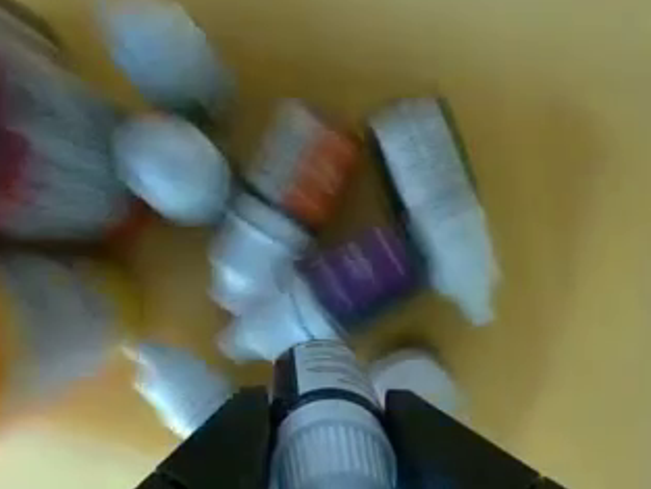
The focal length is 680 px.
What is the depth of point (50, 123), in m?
0.13
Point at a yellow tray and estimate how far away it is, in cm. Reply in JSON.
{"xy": [620, 48], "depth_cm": 15.4}
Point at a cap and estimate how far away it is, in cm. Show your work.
Pixel: (173, 167)
Edge pixels: (128, 122), (219, 213)
Apparent size = sqrt((219 - 128)^2 + (213 - 122)^2) = 129 px
Actual size: about 2.8 cm
Distance = focal length * actual size / apparent size = 680 * 2.8 / 129 = 14.8 cm
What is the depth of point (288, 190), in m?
0.15
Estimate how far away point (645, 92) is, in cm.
15.4
